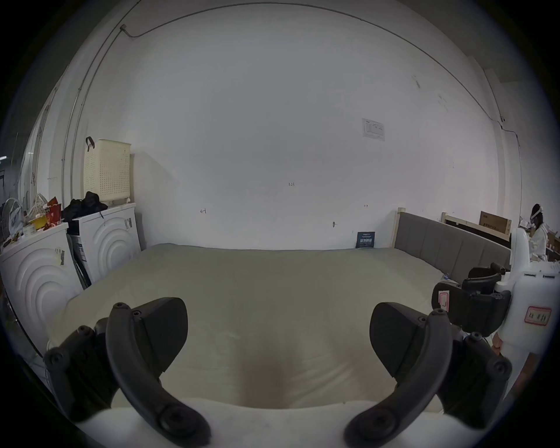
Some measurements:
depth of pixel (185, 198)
Pixel (185, 198) sits about 1087 mm away.

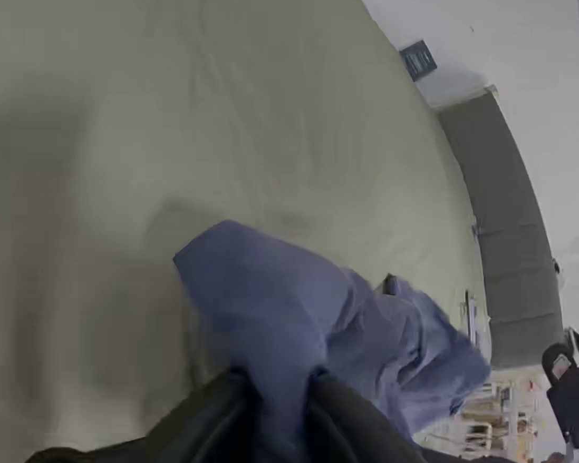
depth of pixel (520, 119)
Pixel (520, 119) sits about 1238 mm away.

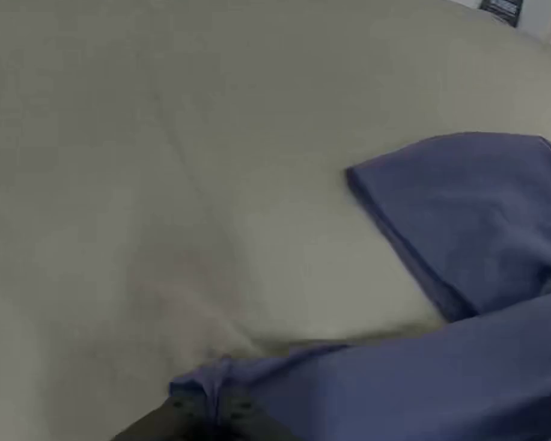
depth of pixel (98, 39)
Pixel (98, 39) sits about 288 mm away.

